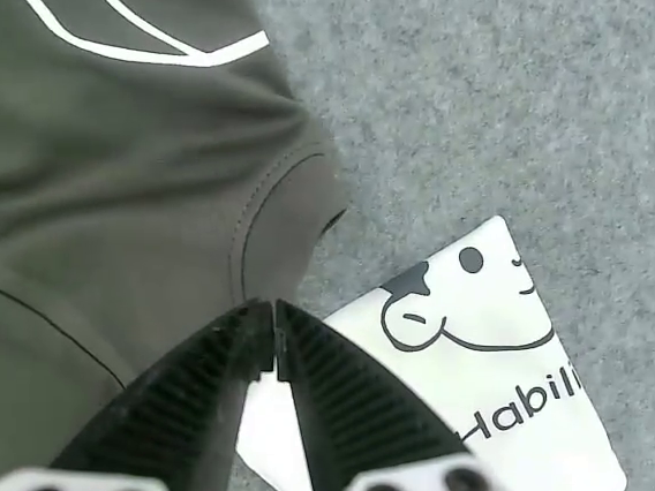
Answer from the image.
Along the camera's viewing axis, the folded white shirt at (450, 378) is 9.1 in out.
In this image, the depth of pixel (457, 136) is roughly 8.5 in.
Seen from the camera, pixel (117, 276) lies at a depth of 7.4 in.
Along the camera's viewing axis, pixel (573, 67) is 8.6 in out.
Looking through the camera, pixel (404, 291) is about 8.6 in away.
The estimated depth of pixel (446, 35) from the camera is 7.9 in.
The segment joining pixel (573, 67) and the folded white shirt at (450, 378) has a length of 5.5 in.
